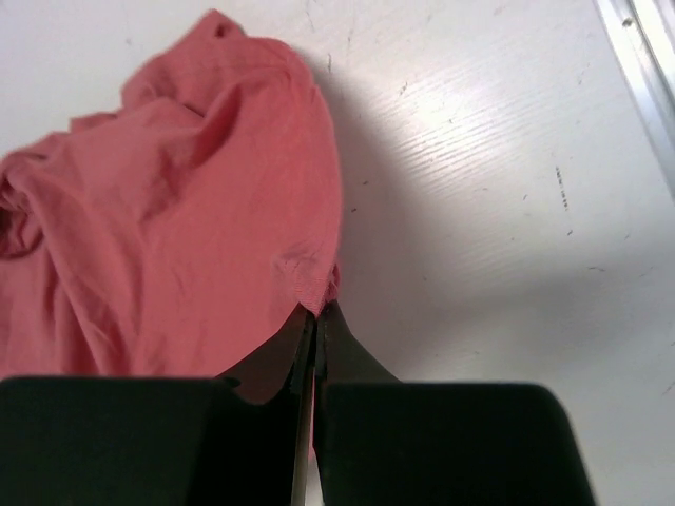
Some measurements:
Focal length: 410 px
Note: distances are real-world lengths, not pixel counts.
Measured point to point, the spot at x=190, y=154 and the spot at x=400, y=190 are 153 mm apart.
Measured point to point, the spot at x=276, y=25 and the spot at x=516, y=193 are 220 mm apart.
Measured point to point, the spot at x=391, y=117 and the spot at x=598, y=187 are 145 mm apart.
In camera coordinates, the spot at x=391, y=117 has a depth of 299 mm.
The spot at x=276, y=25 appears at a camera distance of 317 mm.
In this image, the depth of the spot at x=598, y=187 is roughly 262 mm.
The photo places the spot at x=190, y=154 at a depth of 291 mm.
